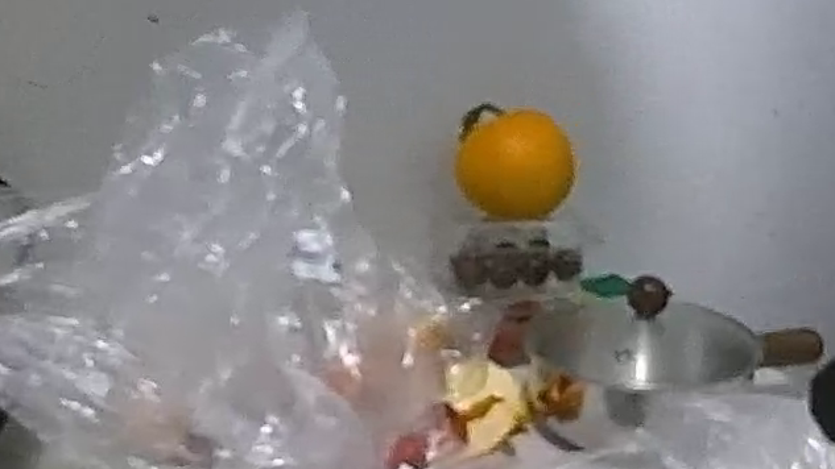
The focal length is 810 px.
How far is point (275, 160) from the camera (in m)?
0.427
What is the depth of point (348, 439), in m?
0.436
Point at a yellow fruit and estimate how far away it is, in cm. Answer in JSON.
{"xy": [512, 153], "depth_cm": 61.9}
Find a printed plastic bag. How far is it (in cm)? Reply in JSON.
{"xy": [205, 332], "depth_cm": 41.4}
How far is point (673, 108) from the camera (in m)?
0.786
